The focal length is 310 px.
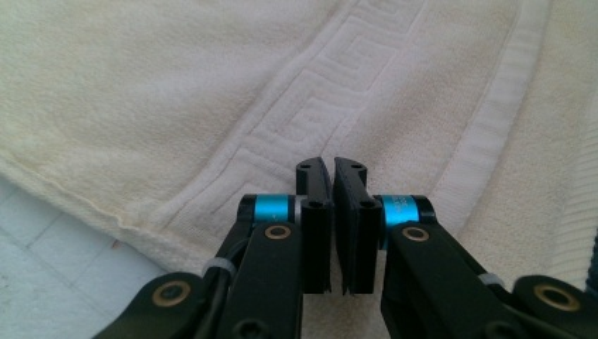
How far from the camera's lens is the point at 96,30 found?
16.5cm

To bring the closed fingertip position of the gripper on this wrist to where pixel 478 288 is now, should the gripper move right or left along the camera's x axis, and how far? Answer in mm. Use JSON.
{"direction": "right", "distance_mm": 23}

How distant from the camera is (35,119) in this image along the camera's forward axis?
0.14 meters

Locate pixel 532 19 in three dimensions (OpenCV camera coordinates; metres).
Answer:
(0.137, -0.088, 0.178)

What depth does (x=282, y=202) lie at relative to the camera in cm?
8.4

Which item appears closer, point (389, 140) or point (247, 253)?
point (247, 253)

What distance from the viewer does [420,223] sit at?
0.07 meters

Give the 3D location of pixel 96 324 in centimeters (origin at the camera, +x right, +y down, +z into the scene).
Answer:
(-6.7, 5.1, 10.0)

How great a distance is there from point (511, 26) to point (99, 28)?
23.2cm

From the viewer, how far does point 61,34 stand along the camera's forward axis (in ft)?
0.54

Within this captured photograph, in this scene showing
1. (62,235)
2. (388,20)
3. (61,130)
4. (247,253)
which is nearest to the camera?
(247,253)

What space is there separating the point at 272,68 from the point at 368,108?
0.170 ft

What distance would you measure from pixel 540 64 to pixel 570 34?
1.32 inches

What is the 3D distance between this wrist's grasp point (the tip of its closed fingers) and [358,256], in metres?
0.04

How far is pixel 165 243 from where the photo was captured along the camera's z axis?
0.11 m

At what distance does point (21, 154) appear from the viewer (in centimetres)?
12.9

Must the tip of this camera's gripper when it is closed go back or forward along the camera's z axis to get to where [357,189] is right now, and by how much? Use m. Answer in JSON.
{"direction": "back", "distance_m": 0.027}

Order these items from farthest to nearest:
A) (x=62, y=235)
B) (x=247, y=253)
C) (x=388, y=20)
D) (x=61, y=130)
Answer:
(x=388, y=20) > (x=61, y=130) > (x=62, y=235) > (x=247, y=253)

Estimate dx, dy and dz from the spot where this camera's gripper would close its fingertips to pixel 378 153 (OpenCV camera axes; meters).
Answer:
(0.025, -0.015, 0.020)

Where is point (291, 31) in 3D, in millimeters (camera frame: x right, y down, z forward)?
(-4, -75, 166)

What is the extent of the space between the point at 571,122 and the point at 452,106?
0.06m

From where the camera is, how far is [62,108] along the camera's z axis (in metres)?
0.14

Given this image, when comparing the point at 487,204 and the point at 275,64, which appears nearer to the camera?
the point at 487,204

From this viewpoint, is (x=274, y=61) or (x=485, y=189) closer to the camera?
(x=485, y=189)

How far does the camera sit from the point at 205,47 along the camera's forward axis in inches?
6.29

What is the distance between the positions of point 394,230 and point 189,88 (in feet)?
0.39

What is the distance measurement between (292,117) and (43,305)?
11.4 cm
